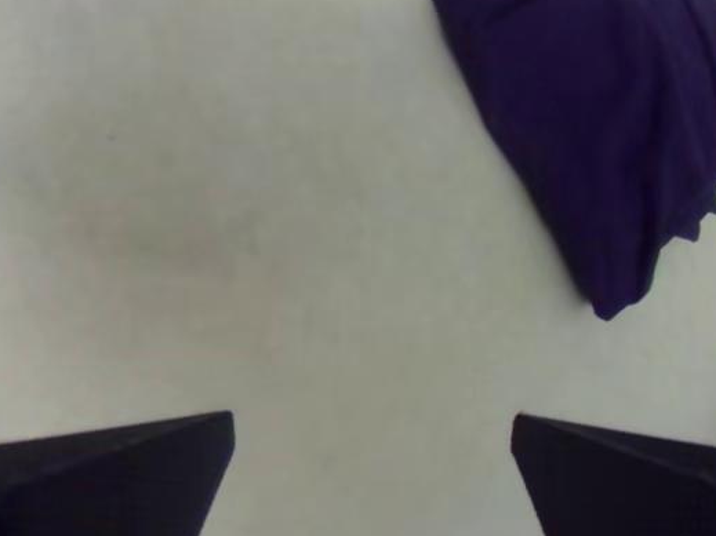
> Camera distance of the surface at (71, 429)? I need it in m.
0.152 m or so.
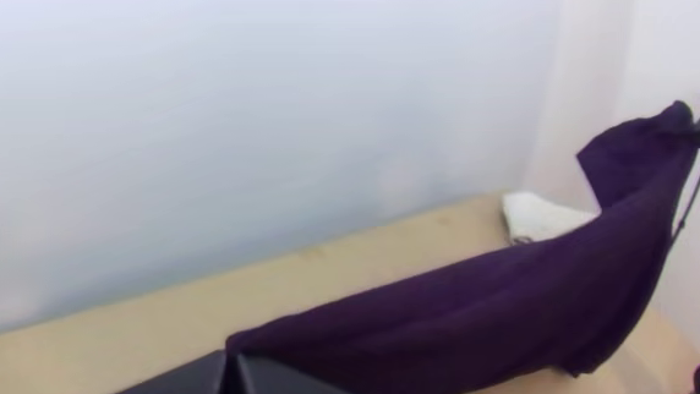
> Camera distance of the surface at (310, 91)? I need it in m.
0.638 m or so.
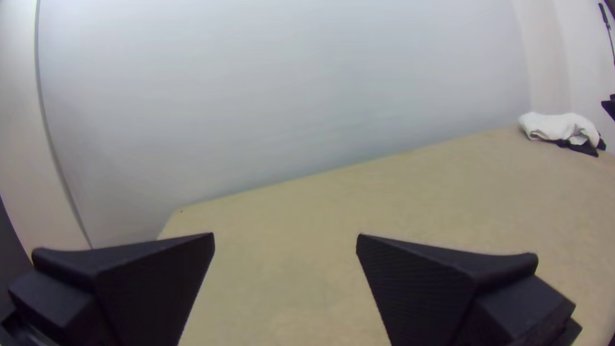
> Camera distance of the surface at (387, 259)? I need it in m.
0.083 m or so.
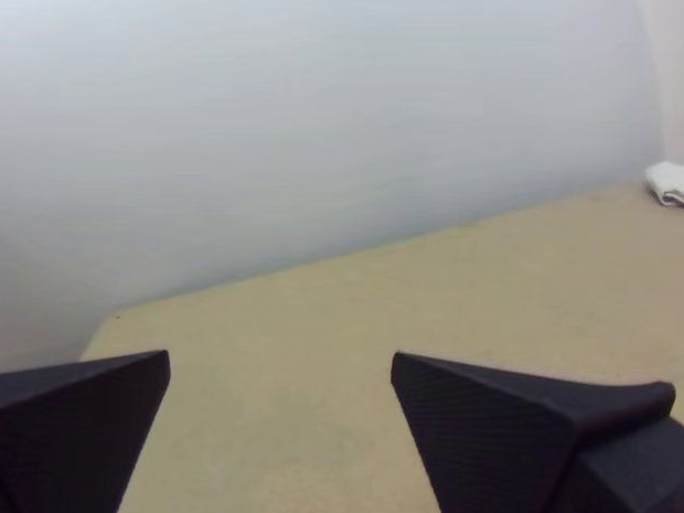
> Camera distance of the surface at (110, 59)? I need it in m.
0.431 m or so.
